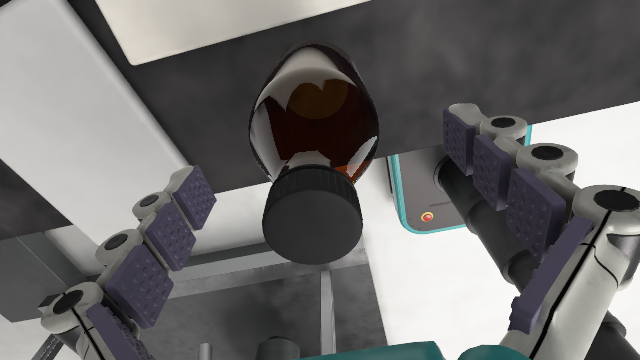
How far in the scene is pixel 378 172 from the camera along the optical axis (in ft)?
4.549

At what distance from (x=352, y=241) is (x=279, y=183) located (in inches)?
1.41

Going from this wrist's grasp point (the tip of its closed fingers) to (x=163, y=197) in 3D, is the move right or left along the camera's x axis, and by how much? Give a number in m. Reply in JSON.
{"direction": "left", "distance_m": 0.065}

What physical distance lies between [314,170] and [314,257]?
3.5 centimetres

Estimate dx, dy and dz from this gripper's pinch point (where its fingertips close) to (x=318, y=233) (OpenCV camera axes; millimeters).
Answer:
(-1, 31, -33)

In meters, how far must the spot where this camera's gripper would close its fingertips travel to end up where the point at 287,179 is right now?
0.039

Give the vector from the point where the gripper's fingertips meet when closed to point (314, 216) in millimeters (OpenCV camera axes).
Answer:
(-2, 24, -38)

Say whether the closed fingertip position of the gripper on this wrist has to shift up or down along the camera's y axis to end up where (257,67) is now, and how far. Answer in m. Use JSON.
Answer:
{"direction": "up", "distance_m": 0.086}

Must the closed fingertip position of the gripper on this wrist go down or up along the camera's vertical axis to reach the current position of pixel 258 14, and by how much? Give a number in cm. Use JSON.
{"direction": "up", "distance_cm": 11.6}

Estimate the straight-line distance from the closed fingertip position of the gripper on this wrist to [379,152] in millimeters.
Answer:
173

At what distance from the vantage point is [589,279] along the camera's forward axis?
2.47 inches

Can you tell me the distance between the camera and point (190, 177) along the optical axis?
0.141 meters

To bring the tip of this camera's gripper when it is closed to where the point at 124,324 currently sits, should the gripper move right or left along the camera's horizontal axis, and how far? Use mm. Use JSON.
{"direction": "left", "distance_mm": 57}

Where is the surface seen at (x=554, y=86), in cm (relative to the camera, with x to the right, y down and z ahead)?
(21.1, -8.4, 27.7)

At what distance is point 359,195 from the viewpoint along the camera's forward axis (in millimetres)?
1453

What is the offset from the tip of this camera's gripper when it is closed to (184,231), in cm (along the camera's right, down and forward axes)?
(-5.7, 3.2, -2.1)

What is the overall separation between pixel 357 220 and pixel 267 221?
0.108 feet

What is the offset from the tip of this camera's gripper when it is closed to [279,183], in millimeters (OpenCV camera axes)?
(-16, 12, -32)

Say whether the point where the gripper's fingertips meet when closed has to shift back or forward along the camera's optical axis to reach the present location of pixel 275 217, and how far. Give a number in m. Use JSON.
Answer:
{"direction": "back", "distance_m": 0.038}

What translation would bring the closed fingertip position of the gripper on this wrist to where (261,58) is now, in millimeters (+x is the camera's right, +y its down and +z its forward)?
(-50, -92, 113)
